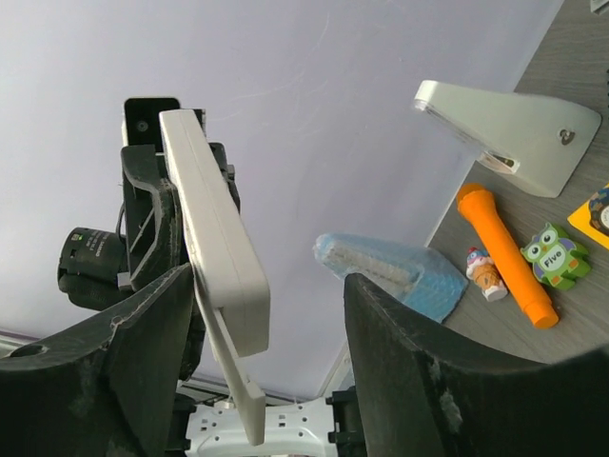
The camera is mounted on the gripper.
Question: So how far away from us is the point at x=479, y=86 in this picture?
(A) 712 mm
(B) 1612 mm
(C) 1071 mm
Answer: A

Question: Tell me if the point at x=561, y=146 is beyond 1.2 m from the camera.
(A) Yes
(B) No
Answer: B

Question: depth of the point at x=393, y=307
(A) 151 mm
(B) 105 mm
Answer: B

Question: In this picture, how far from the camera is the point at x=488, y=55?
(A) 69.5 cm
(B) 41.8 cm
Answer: A

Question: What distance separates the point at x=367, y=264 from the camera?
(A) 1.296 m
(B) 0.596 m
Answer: B

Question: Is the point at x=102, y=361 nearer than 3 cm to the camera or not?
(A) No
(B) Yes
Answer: A

